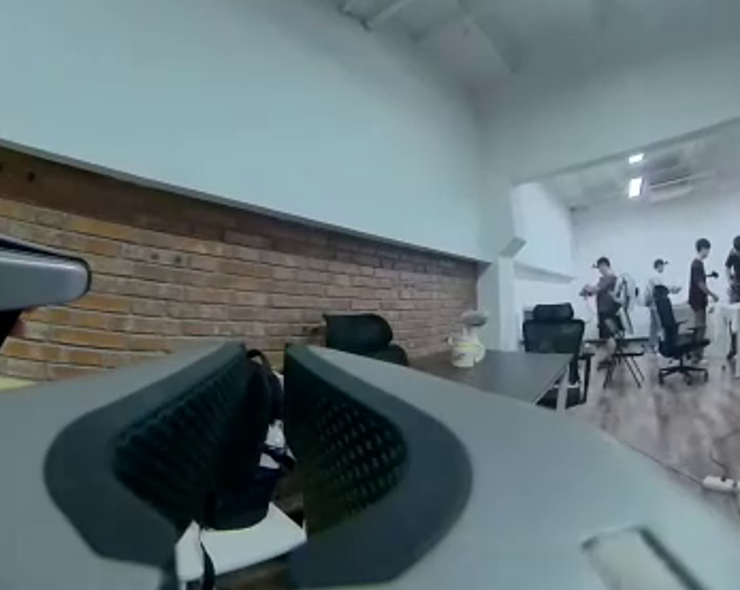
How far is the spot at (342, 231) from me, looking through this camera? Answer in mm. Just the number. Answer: 1472
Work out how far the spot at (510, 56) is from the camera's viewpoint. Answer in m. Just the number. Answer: 2.470
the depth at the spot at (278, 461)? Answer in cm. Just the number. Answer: 91.8
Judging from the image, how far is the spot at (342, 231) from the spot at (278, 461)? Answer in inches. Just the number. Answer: 37.9
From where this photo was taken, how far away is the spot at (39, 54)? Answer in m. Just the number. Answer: 0.409
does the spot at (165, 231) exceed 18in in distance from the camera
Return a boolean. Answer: true
